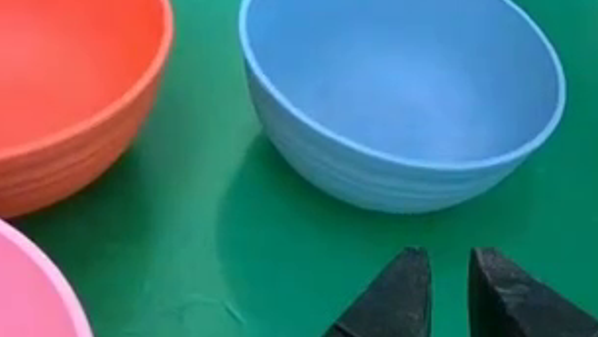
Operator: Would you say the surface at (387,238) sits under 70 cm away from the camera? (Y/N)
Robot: Y.
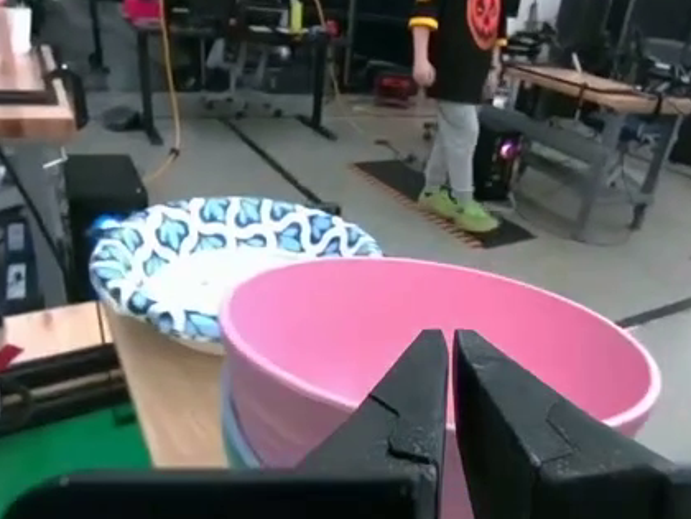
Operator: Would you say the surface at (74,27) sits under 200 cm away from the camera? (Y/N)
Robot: N.
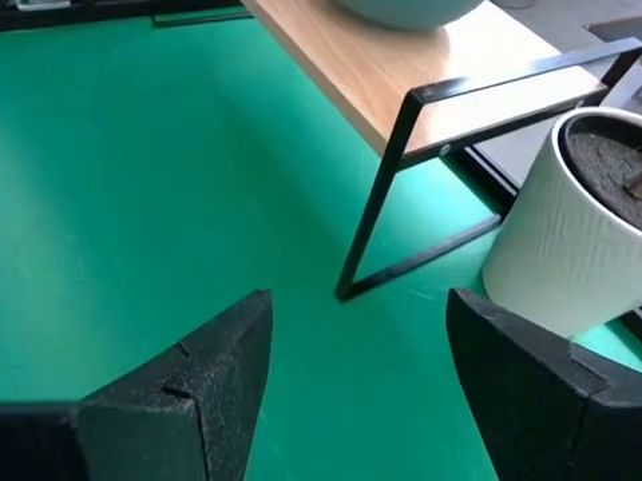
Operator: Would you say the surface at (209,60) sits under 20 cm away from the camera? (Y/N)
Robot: N.
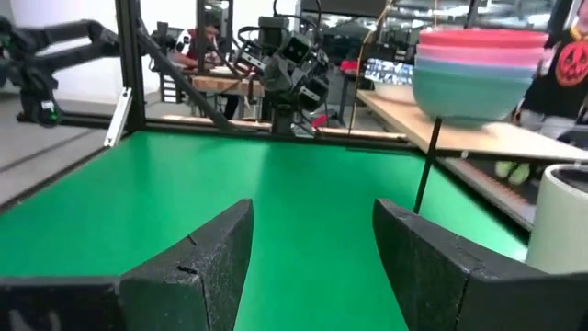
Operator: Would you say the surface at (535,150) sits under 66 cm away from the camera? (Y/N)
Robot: Y.
